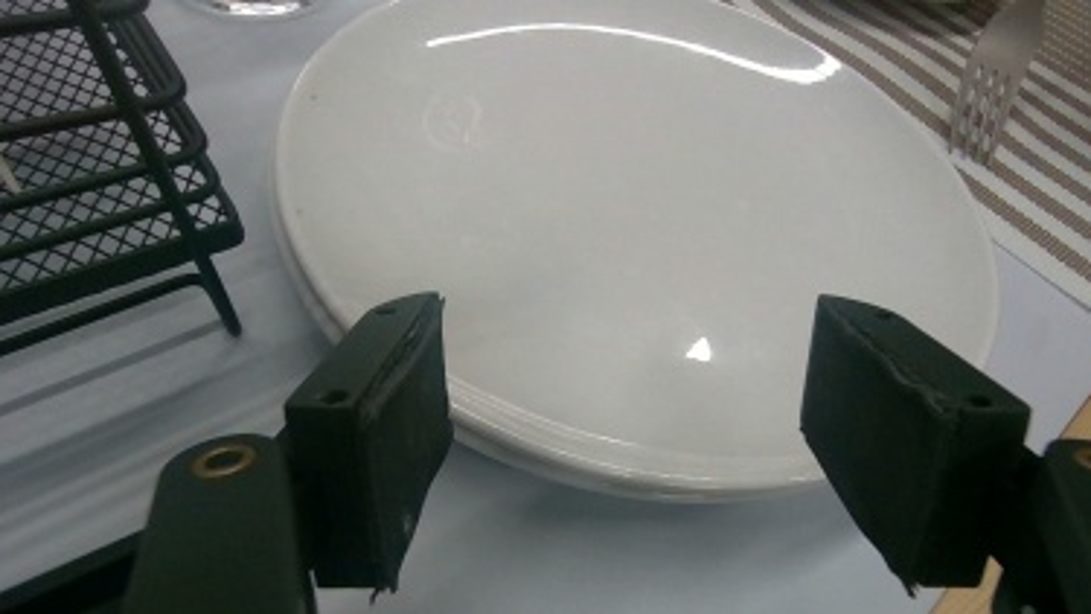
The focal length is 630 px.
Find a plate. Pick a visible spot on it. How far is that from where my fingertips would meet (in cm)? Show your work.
Where the fingertips would meet: at (645, 385), depth ≈ 11.2 cm
Plate: at (612, 219), depth ≈ 19.2 cm
Forward = object depth - fingertip depth = 19.2 - 11.2 = 8.0 cm
Right of the fingertips ≈ -0.2 cm
Down from the fingertips ≈ -4.6 cm
Distance = √(forward² + right² + down²) = √(8.0² + (-0.2)² + (-4.6)²) = 9.2 cm
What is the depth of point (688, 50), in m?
0.237
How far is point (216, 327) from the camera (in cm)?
15.0
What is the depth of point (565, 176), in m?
0.199
